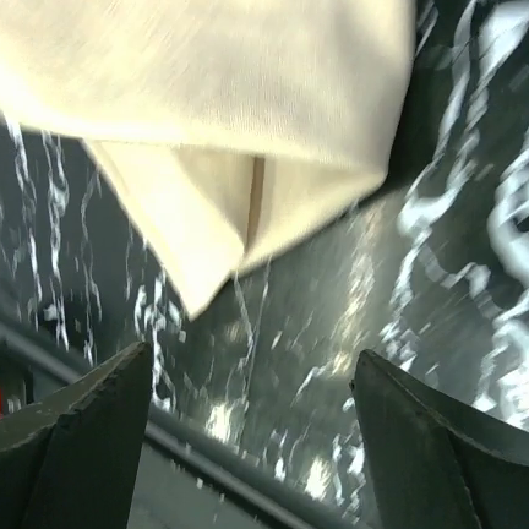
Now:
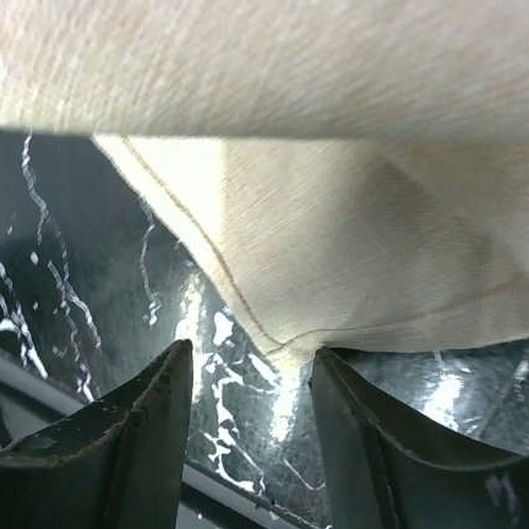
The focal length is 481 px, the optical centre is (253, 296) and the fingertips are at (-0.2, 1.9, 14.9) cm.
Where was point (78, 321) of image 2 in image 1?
[92, 301]
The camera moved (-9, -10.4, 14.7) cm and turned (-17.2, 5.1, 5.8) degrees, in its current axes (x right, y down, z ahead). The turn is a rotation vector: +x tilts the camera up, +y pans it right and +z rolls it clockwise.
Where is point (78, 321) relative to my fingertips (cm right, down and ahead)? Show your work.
Same point in image 1: (92, 301)
Lens distortion: small
Corrected for the turn = (92, 301) rotated by (17.2, -5.1, -5.8) degrees = (29, 170)
Disparity in y = 170 - 321 = -151 px
Pixels from centre = 170 - 296 = -126 px
Depth = (focal length × move down - pixels from centre × move ahead) / disparity = (481 × (-10.4) - (-126) × 14.7) / (-151) = (-5002.4 - (-1852.2)) / (-151) = -3150.2 / (-151) = 20.9 cm
Right of the camera = (x - centre x) × depth / focal length = (78 - 253) × 20.9 / 481 = -7.6 cm
Down from the camera = (y - centre y) × depth / focal length = (321 - 296) × 20.9 / 481 = 1.1 cm
From the fingertips = (right, down, depth) - fingertips = (-7.6, 1.1, 20.9) - (-0.2, 1.9, 14.9) = (-7.4, -0.8, 6.0) cm
Between the fingers? no
